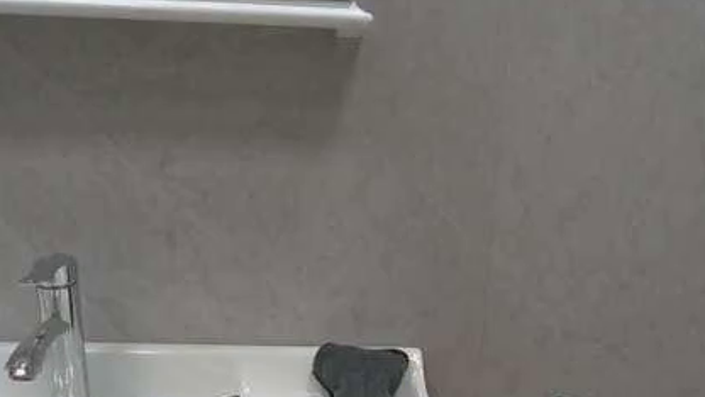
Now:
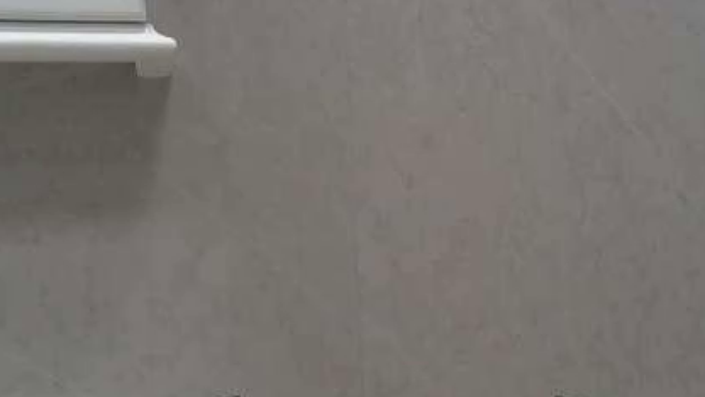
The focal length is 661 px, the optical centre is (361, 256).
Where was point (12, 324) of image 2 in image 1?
[227, 219]
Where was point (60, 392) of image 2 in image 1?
[255, 275]
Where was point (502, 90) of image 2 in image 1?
[643, 66]
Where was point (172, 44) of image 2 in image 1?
[368, 18]
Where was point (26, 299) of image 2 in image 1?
[239, 202]
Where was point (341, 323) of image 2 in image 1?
[474, 251]
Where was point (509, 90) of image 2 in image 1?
[649, 66]
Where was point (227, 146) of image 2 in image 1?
[400, 97]
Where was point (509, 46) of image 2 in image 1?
[655, 26]
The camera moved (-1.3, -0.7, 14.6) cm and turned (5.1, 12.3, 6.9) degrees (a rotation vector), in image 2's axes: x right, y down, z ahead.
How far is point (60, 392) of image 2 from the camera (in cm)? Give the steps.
Match in image 1: (255, 275)
Lens distortion: small
With the camera's turn undone = (255, 275) rotated by (-5.1, -12.3, -6.9) degrees = (108, 360)
Parallax in x = 108 - 60 = 48 px
Pixels from centre = 108 - 361 = -253 px
Depth = (focal length * move right - pixels from centre * move ahead) / parallax = (661 * (-1.3) - (-253) * 14.6) / 48 = (-859.3 - (-3693.8)) / 48 = 2834.5 / 48 = 59.1 cm
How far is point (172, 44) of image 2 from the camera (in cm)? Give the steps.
Match in image 1: (368, 18)
Lens distortion: small
With the camera's turn undone = (368, 18) rotated by (-5.1, -12.3, -6.9) degrees = (201, 87)
Parallax in y = 87 - 44 = 43 px
Pixels from centre = 87 - 256 = -169 px
Depth = (focal length * move down - pixels from centre * move ahead) / parallax = (661 * (-0.7) - (-169) * 14.6) / 43 = (-462.7 - (-2467.4)) / 43 = 2004.7 / 43 = 46.6 cm
